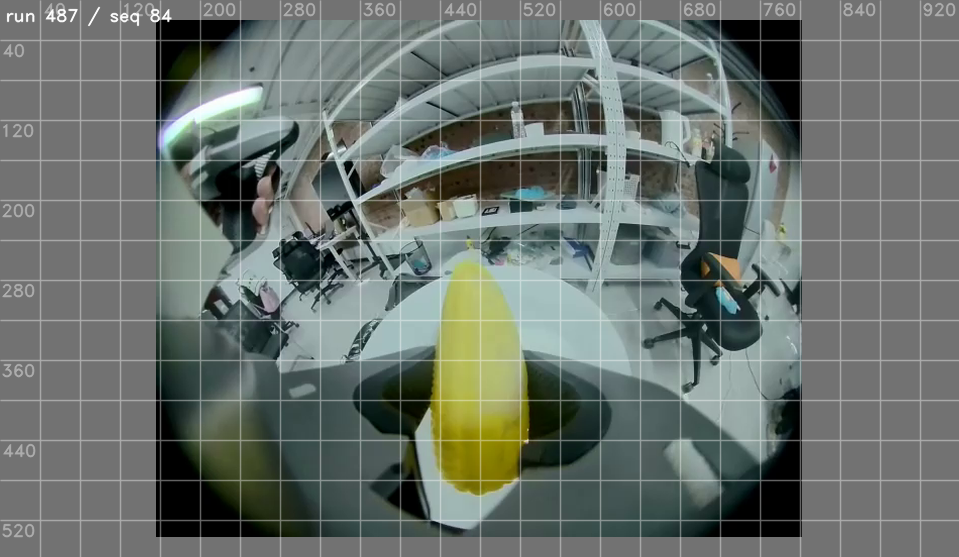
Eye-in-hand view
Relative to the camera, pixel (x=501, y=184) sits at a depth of 1.3 m.
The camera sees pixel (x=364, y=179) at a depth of 1.6 m.
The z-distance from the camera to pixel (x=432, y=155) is 0.7 m.
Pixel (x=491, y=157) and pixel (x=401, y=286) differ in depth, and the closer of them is pixel (x=491, y=157).
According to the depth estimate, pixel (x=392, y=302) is 1.3 m from the camera.
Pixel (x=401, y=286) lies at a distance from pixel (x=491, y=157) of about 1.5 m.
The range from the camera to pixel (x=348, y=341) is 1.2 m.
